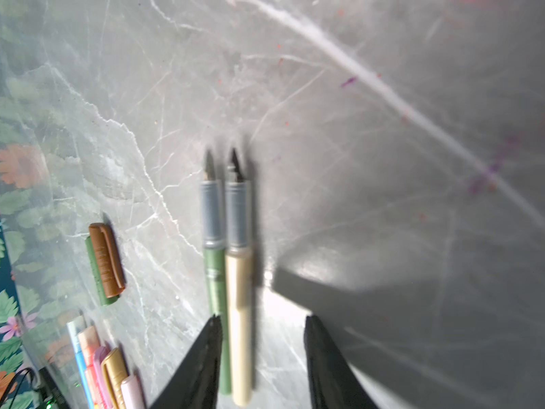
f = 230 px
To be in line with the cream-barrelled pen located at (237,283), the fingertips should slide 0.009 m left.
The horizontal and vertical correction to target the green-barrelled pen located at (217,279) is 0.020 m left and 0.002 m up.
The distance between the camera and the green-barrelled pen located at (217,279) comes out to 0.114 m.
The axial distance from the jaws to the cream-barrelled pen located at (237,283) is 0.017 m.
